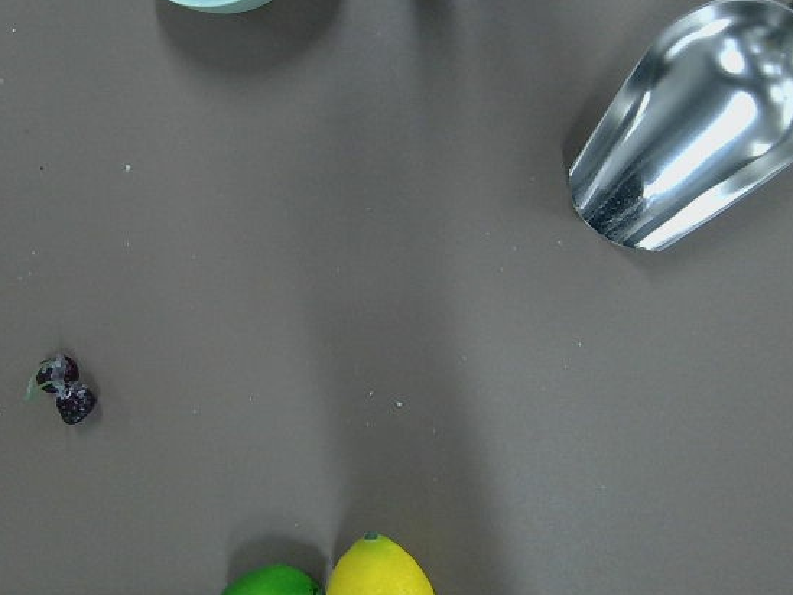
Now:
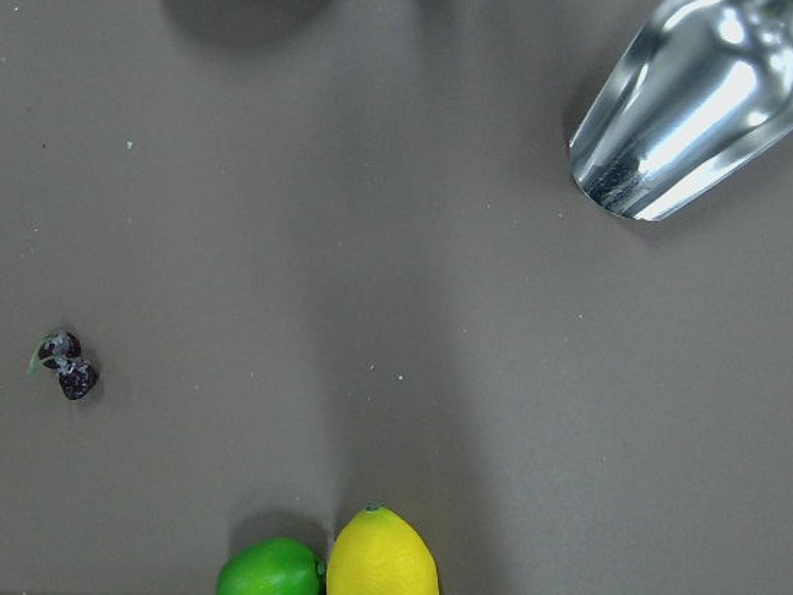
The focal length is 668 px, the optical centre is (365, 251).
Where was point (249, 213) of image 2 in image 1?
[248, 237]
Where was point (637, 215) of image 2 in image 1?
[638, 244]
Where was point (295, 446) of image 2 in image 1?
[294, 473]
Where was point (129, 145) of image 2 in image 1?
[127, 168]
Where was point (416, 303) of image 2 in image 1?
[416, 330]
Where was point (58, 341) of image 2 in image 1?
[56, 365]
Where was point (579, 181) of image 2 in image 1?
[580, 209]
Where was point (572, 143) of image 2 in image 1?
[572, 171]
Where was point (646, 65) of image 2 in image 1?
[647, 93]
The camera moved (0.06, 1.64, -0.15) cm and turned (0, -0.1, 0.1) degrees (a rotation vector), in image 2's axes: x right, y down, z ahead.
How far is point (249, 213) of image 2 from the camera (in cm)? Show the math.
Same point in image 1: (248, 237)
Lens distortion: small
Without the rotation = (248, 237) rotated by (0, 0.1, -0.1) degrees = (249, 237)
Parallax in y = 237 - 213 = 24 px
Pixels from centre = 237 - 251 = -14 px
Depth = (focal length * move down - pixels from centre * move ahead) / parallax = (668 * 1.64 - (-14) * (-0.15)) / 24 = (1095.52 - 2.1) / 24 = 1093.42 / 24 = 45.6 cm
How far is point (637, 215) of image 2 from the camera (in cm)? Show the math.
Same point in image 1: (638, 244)
Lens distortion: small
Without the rotation = (638, 244) rotated by (0, 0.1, -0.1) degrees = (639, 244)
Parallax in y = 244 - 215 = 29 px
Pixels from centre = 244 - 251 = -7 px
Depth = (focal length * move down - pixels from centre * move ahead) / parallax = (668 * 1.64 - (-7) * (-0.15)) / 29 = (1095.52 - 1.05) / 29 = 1094.47 / 29 = 37.7 cm
